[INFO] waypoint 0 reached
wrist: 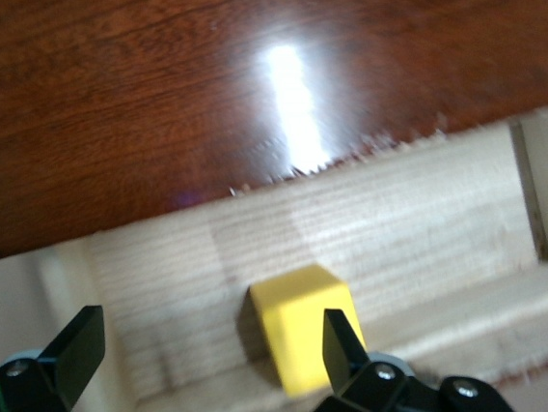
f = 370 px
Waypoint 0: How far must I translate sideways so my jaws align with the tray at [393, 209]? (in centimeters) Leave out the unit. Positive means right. +11.6
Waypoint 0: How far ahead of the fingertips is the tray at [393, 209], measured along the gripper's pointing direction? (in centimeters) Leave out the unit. 9.3
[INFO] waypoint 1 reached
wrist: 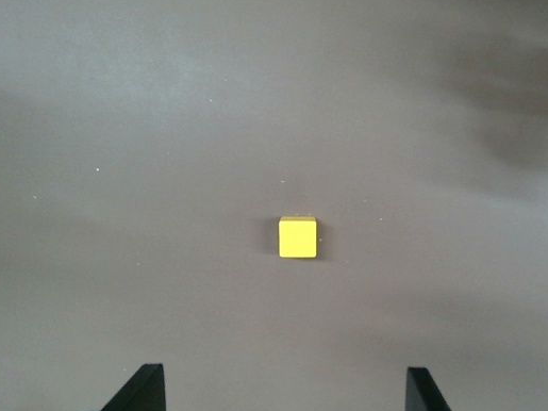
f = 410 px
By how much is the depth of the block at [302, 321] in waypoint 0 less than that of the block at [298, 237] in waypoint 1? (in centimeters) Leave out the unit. 35.7
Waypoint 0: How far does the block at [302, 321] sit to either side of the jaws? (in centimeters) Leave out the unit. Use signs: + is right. +4.3
